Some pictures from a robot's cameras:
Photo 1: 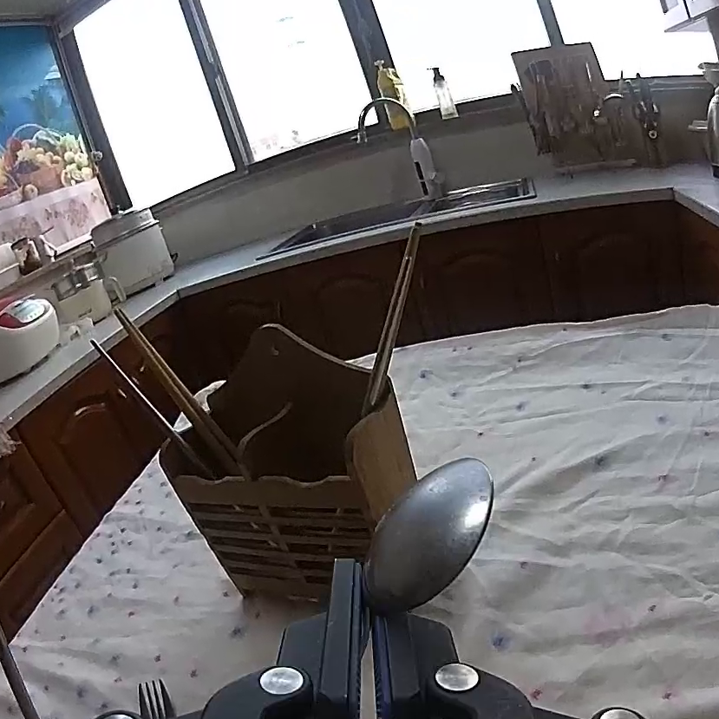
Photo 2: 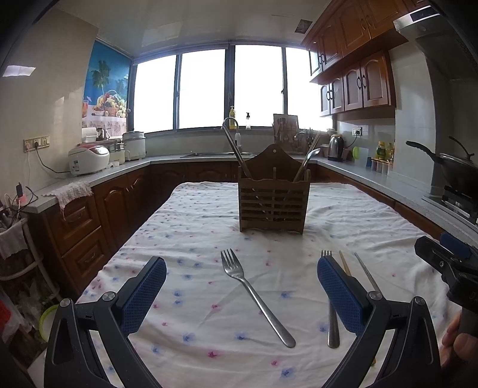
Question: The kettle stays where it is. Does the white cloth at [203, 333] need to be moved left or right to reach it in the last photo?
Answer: right

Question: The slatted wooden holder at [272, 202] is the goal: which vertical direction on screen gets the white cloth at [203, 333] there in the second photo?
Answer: up

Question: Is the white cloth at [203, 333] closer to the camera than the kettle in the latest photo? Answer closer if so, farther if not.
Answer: closer

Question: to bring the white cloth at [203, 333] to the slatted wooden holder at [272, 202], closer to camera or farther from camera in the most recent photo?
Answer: farther

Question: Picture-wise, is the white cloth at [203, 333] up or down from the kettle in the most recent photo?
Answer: down

